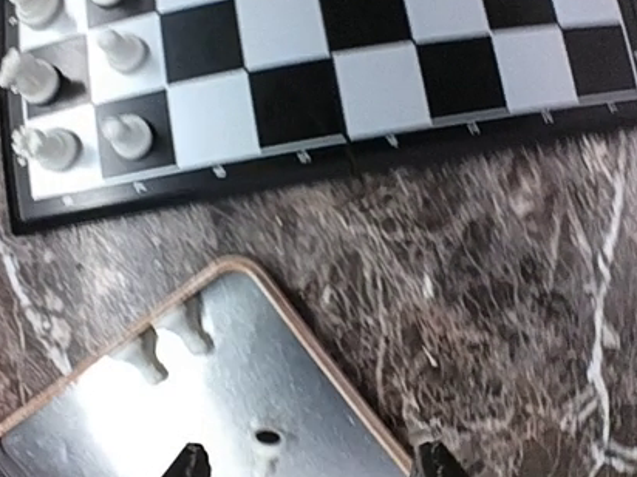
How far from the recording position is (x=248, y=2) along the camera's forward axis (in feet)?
0.620

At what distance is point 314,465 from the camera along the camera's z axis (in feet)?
0.699

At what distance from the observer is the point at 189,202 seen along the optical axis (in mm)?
210

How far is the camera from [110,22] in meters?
0.190

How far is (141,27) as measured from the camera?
0.190 m

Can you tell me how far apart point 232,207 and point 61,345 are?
0.100 meters

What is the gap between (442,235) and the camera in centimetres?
21.0

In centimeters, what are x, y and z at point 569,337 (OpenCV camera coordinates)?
(10.9, 4.4, 21.2)

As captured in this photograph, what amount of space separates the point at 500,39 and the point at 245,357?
0.535 ft

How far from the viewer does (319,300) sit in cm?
21.1

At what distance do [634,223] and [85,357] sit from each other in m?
0.250

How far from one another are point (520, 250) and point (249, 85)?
12.8cm

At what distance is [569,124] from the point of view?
0.627ft

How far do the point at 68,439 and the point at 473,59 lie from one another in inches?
9.37

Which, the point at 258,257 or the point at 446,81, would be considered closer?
the point at 446,81

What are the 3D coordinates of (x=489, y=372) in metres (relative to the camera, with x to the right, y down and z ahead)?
(0.072, 0.057, 0.212)

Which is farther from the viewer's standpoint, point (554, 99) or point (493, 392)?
point (493, 392)

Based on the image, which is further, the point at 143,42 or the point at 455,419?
the point at 455,419

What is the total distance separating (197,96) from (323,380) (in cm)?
12.3

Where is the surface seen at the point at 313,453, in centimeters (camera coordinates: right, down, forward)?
(-0.2, 9.1, 21.3)

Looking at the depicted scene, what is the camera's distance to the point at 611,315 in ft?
0.692
